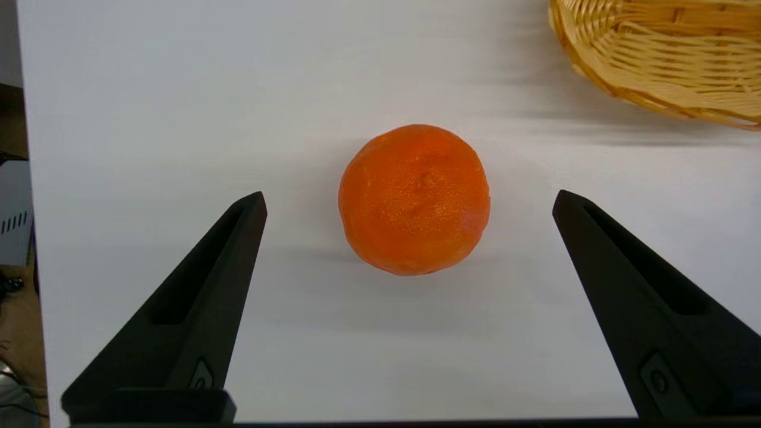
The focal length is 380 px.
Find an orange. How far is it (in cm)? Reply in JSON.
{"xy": [414, 200], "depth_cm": 16.4}
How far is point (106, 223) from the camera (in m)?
0.252
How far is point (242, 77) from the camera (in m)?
0.237
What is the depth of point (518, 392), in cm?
24.4
